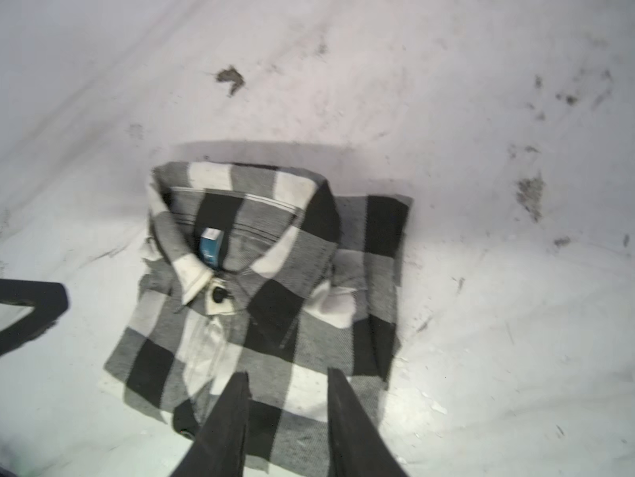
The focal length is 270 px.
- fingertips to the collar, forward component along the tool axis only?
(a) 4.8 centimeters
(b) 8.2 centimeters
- b
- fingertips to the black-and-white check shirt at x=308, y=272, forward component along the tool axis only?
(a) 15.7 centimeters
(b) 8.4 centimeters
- b
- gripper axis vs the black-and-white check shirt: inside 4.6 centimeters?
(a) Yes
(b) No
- a
